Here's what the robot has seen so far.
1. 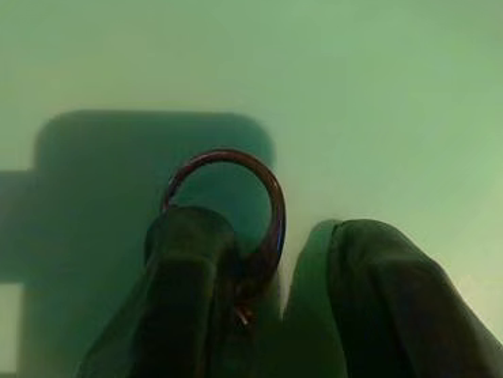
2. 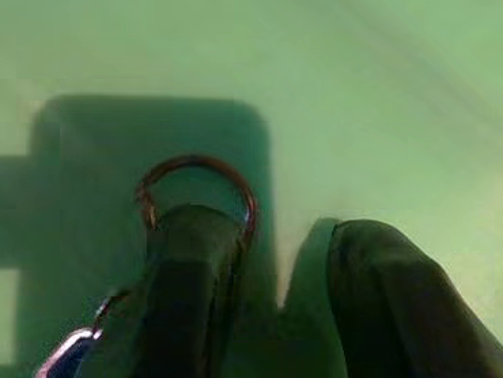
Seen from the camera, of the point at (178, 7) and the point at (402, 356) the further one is the point at (178, 7).
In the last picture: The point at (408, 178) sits twelve centimetres from the camera.
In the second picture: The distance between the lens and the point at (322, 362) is ten centimetres.
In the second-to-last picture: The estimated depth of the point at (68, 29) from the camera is twelve centimetres.
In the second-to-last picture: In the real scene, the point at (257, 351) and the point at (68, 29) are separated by eight centimetres, point to point.
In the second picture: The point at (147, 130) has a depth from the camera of twelve centimetres.
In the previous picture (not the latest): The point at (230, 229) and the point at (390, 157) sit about four centimetres from each other.
